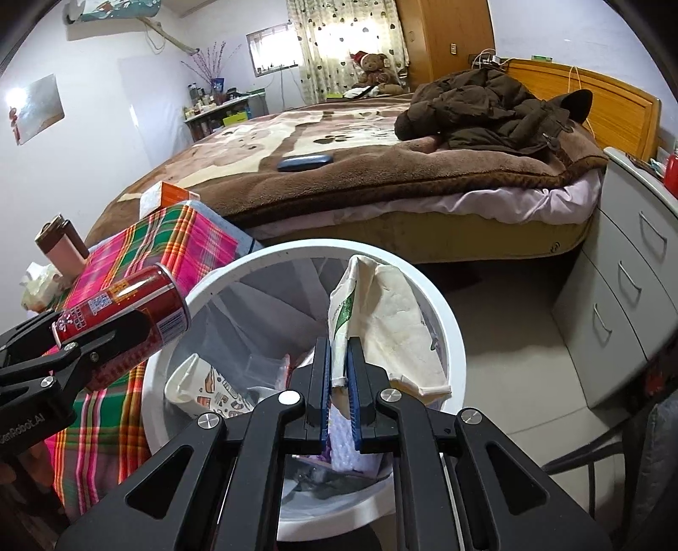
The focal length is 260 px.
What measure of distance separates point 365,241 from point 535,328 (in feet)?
2.02

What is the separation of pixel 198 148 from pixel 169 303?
136.0 centimetres

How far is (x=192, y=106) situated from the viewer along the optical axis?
189.3 cm

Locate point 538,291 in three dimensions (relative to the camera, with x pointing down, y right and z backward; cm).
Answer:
(3.2, 73.3, -71.8)

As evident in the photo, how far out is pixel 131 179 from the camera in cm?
136.9

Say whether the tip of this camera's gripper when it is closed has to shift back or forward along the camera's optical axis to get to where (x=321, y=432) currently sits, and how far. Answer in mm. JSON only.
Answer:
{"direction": "back", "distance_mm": 61}

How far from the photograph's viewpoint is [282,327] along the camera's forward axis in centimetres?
28.8

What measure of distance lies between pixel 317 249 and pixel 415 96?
0.81 meters

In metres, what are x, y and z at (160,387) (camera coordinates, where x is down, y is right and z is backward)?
(0.083, -0.137, -0.163)

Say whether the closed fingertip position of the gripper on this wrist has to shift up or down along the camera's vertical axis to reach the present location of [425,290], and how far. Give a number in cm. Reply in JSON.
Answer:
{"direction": "up", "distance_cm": 3.0}

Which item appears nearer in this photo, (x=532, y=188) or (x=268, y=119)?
(x=532, y=188)

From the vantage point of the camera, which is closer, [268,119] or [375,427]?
[375,427]

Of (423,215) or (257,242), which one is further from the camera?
(257,242)

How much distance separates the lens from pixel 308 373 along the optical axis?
0.09 metres

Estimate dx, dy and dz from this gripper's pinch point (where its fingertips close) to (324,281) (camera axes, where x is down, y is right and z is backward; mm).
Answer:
(-37, -9, -132)

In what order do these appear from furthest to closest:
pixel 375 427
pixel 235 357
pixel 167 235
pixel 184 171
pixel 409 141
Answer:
1. pixel 184 171
2. pixel 409 141
3. pixel 167 235
4. pixel 235 357
5. pixel 375 427

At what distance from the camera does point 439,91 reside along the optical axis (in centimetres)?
61.4

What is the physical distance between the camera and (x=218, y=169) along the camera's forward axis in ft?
2.44

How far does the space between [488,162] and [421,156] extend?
0.15 meters

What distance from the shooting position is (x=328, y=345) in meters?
0.11

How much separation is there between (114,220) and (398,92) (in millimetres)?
2263

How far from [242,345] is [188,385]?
0.08 meters

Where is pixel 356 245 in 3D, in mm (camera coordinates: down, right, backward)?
(-32, 21, -229)

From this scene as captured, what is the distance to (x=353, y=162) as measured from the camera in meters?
0.51

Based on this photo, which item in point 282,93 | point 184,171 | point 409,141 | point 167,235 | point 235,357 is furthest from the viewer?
point 282,93

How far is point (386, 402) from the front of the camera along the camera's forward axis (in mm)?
74

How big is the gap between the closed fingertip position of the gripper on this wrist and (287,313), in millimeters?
164
